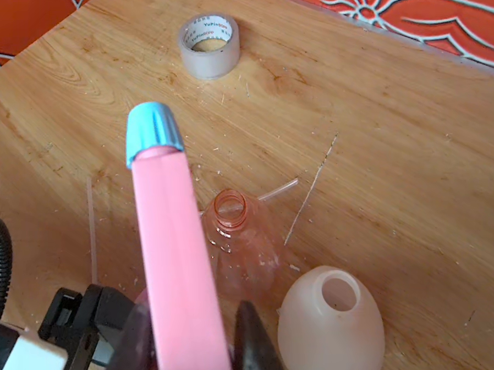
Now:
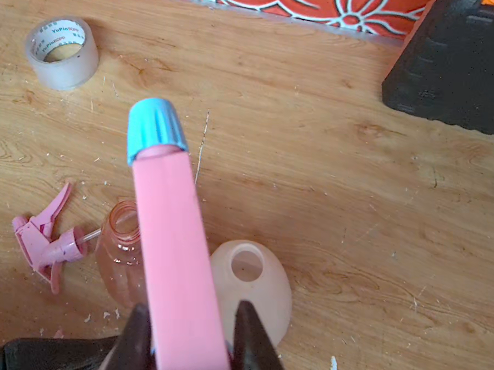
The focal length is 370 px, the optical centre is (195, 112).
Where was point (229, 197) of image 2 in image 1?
[338, 227]
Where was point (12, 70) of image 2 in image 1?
[163, 52]
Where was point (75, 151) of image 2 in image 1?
[199, 136]
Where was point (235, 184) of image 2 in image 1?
[348, 216]
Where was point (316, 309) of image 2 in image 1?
out of view
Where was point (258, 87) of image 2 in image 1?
[399, 123]
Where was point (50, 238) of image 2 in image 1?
hidden
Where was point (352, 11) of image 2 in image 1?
out of view
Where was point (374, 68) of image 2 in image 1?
out of view
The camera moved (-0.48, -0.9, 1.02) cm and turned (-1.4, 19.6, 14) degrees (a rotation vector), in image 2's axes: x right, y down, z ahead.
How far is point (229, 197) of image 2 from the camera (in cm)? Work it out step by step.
Same point in image 1: (338, 227)
Lens distortion: small, but non-square pixels can throw off triangulation
Depth: about 42.8 cm
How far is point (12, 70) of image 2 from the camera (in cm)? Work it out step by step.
Same point in image 1: (163, 52)
Lens distortion: small
Without the rotation = (163, 52) rotated by (1.4, -19.6, -14) degrees = (10, 63)
Disparity in y = 63 - 70 = -7 px, too small to triangulate
Depth: about 55.1 cm
